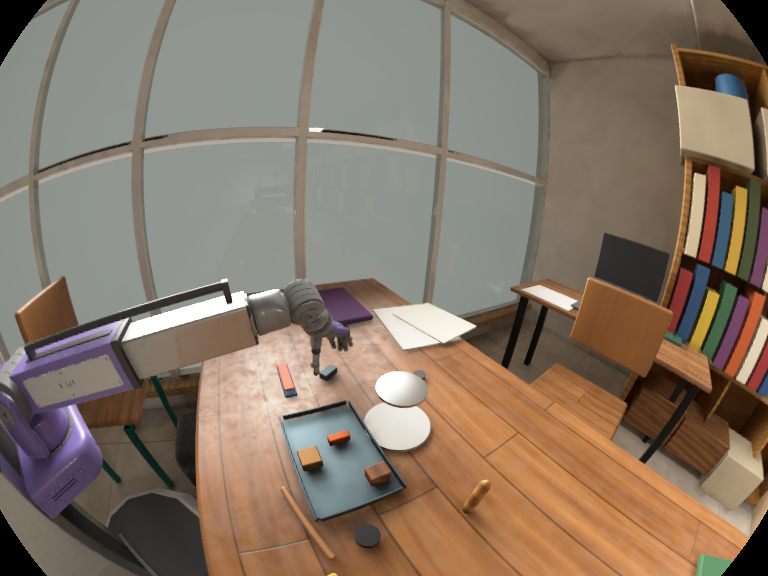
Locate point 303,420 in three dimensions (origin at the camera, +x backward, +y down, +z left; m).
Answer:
(-0.514, 0.287, 0.175)

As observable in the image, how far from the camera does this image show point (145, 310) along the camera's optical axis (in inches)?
11.92

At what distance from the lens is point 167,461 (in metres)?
0.86

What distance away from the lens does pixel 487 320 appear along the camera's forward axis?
2220mm

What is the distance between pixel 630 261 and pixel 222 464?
201.1 centimetres

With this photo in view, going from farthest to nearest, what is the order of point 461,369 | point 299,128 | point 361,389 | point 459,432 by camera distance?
point 299,128 > point 461,369 > point 361,389 > point 459,432

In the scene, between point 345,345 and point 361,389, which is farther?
point 345,345

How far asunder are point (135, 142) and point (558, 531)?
1874 millimetres

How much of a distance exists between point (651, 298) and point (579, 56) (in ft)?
7.89

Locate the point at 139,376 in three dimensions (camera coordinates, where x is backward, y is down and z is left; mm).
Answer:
(-291, 145, 401)

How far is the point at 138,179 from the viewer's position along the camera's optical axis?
0.79 m

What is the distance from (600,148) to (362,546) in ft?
9.72

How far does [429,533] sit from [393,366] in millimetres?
473

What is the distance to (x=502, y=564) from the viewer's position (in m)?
0.22

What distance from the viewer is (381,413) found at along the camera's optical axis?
0.55 m

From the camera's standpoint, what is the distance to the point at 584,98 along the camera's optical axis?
159.6cm

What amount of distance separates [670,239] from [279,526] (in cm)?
278.0

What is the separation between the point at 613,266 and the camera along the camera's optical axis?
4.043 ft

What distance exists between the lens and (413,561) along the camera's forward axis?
24.5 centimetres

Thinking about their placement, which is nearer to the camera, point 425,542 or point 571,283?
point 425,542

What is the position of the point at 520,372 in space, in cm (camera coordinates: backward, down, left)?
(-187.1, 67.4, -108.9)

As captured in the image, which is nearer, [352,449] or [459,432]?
[352,449]

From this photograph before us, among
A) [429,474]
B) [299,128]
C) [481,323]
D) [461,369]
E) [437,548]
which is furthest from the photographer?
[481,323]
